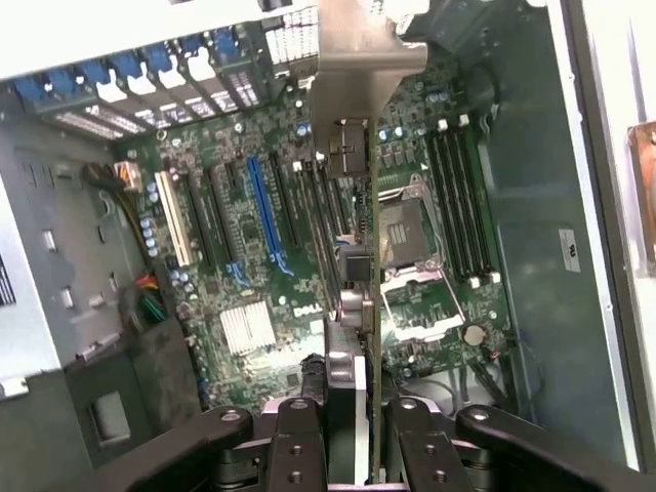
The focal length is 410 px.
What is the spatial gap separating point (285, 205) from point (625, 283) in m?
0.259

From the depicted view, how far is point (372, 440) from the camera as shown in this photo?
0.379 feet

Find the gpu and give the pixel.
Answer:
(354, 256)

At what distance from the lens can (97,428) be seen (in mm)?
250

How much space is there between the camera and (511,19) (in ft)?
0.854

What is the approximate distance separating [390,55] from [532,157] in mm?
236

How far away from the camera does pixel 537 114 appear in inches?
10.53

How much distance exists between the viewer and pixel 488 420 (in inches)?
3.84

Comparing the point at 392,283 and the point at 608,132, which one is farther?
the point at 392,283

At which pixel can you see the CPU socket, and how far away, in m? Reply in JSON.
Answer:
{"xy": [416, 271], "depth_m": 0.379}

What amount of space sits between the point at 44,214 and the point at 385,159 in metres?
0.269

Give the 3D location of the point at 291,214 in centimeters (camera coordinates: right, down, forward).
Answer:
(-3.3, -3.3, 37.5)

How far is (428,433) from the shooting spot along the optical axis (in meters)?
0.090

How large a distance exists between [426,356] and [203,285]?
22.5 centimetres

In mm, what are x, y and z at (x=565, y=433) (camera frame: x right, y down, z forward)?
(202, 155, 339)

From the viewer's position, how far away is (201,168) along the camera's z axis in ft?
1.216

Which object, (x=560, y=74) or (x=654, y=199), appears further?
(x=654, y=199)

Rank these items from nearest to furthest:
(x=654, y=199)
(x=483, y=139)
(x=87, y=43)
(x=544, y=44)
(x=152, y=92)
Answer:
(x=87, y=43) → (x=544, y=44) → (x=152, y=92) → (x=483, y=139) → (x=654, y=199)

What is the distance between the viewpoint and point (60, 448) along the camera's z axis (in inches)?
9.33

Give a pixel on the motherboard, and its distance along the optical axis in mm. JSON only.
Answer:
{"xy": [246, 256], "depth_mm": 378}
